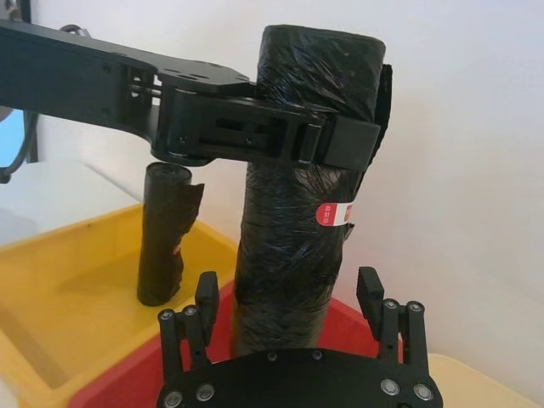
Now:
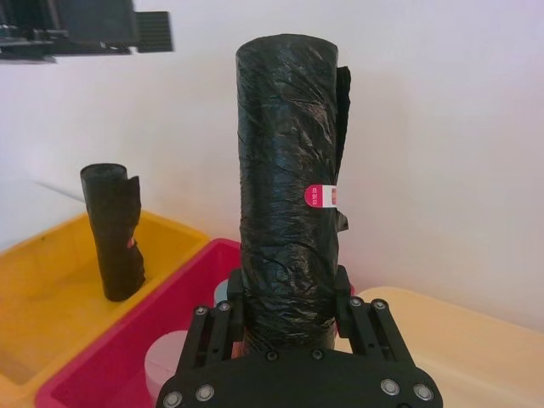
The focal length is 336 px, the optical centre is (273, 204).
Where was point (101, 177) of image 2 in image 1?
[166, 178]
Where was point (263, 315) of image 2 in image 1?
moved
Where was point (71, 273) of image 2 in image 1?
[106, 265]
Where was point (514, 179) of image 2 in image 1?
out of view
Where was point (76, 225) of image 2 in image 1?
[122, 218]
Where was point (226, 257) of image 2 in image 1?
hidden
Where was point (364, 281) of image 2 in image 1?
hidden
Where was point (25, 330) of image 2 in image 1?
[53, 317]
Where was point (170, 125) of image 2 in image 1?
hidden
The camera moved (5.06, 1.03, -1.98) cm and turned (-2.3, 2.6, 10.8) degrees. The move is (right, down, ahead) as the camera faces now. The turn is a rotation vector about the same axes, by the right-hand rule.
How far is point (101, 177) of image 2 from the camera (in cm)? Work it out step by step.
Match in image 1: (166, 178)
Lens distortion: small
With the camera's turn undone = (166, 178) rotated by (2.3, -2.6, -10.8) degrees = (144, 186)
Disparity in x = 144 - 101 = 43 px
Pixels from centre = 144 - 273 = -129 px
Depth = (focal length * move right - pixels from centre * move ahead) / disparity = (336 * 5.06 - (-129) * (-1.98)) / 43 = (1700.16 - 255.42) / 43 = 1444.74 / 43 = 33.6 cm
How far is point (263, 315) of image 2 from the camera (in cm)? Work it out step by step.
Match in image 1: it moved, so can't triangulate
Depth: about 14.6 cm
